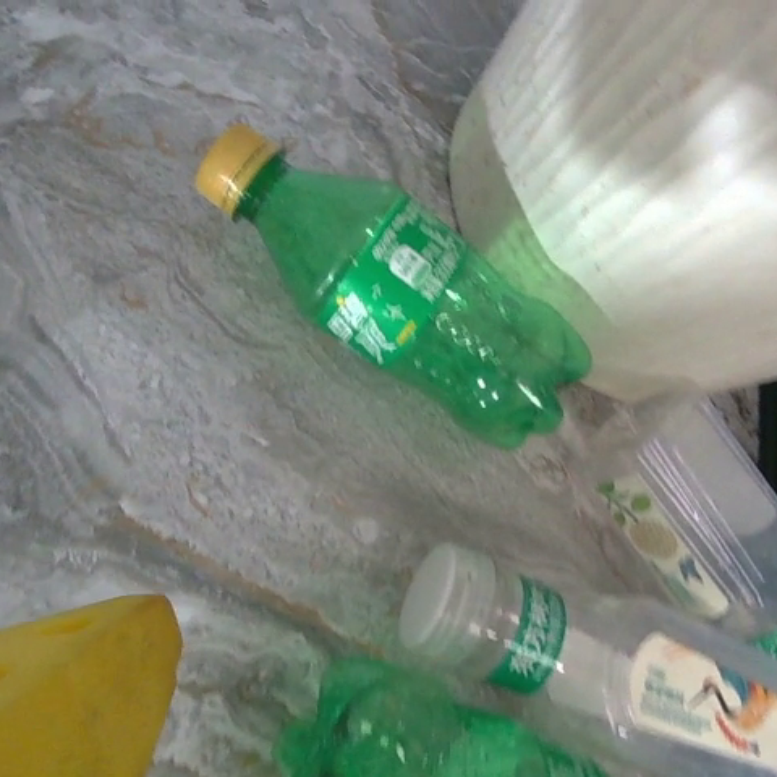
[request] From the camera's view, which side of the green bottle seen at (x=373, y=267) should you push, right or left, to slide it away from the yellow cap seen at (x=240, y=152)?
[reply] left
[request] If a cursor that belongs on the green bottle seen at (x=373, y=267) sat on the yellow cap seen at (x=240, y=152) instead, which way would it be off, left or right?
[reply] left
